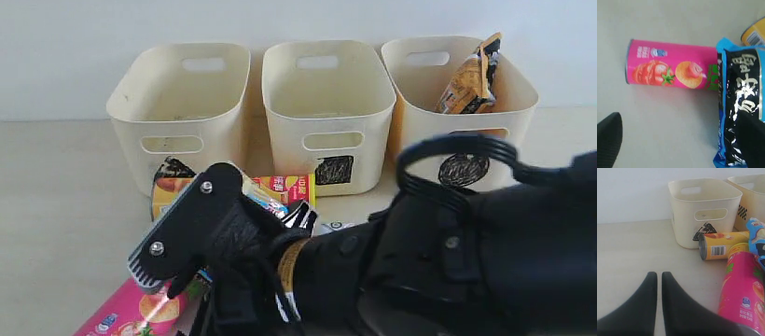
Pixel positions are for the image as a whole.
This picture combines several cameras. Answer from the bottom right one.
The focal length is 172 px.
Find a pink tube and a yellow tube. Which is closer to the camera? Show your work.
Pink tube: pixel (743, 291), depth ≈ 27.4 cm
Yellow tube: pixel (721, 244), depth ≈ 40.7 cm
Compare the depths: 27.4 < 40.7
Answer: pink tube
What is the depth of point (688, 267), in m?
0.433
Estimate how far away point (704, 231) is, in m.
0.458
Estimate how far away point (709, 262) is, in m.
0.446
